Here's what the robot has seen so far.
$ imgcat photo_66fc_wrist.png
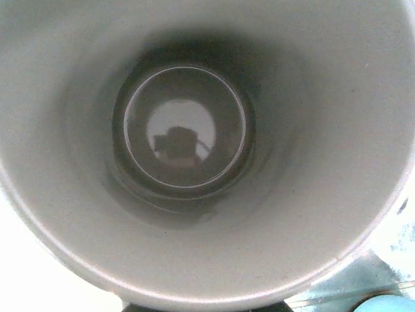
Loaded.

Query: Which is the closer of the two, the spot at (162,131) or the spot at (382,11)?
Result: spot at (382,11)
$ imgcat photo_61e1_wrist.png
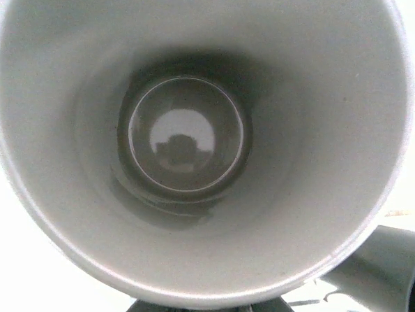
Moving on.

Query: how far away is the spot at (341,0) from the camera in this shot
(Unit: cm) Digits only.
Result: 6.7
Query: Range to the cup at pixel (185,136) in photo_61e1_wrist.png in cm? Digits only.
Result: 15.6
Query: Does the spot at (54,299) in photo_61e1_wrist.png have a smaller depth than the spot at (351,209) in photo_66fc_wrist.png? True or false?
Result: false
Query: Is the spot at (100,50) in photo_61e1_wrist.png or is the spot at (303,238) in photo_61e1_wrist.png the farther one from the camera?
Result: spot at (100,50) in photo_61e1_wrist.png
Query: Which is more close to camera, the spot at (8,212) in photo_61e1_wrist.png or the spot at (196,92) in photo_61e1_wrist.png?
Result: spot at (196,92) in photo_61e1_wrist.png
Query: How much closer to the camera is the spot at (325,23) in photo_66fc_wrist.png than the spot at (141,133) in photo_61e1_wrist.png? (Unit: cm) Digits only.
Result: 7.7
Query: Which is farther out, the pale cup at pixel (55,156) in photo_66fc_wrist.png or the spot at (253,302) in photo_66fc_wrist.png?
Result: pale cup at pixel (55,156) in photo_66fc_wrist.png
